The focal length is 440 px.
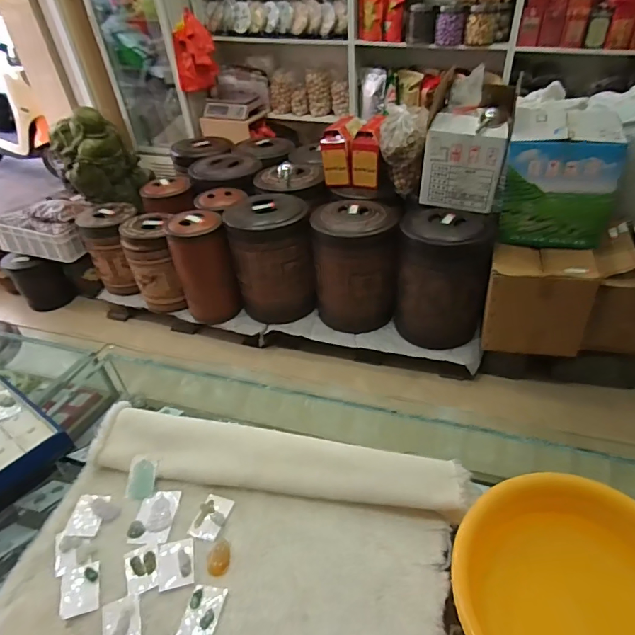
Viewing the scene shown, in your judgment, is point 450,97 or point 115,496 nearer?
point 115,496

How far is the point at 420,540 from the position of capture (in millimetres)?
581

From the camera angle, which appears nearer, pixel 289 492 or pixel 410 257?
pixel 289 492

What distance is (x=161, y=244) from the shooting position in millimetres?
2123

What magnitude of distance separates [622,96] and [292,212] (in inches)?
54.78

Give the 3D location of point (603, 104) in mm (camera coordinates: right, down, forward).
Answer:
(1163, -859, 1728)

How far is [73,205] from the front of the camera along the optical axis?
2476 mm

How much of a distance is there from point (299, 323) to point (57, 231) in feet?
4.311

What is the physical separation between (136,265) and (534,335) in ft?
6.179

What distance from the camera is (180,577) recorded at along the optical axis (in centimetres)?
57.6

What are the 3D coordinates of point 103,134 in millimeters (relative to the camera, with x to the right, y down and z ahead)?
(-1091, -940, 2468)

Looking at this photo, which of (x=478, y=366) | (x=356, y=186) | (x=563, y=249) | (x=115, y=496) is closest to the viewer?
(x=115, y=496)

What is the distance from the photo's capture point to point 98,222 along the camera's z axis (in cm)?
235.3

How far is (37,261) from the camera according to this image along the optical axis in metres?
2.567

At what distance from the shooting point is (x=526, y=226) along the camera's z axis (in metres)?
1.739

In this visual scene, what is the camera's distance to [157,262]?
86.10 inches

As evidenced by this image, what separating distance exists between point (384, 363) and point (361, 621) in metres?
1.623

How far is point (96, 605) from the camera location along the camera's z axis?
558 millimetres

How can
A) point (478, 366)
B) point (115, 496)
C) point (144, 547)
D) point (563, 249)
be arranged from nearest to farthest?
1. point (144, 547)
2. point (115, 496)
3. point (563, 249)
4. point (478, 366)

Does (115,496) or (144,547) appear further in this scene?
(115,496)

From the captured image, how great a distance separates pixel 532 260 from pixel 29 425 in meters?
1.663

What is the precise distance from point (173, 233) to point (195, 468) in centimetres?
154.8

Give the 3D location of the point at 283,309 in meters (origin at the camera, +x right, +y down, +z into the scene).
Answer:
(-0.157, -0.034, 2.236)
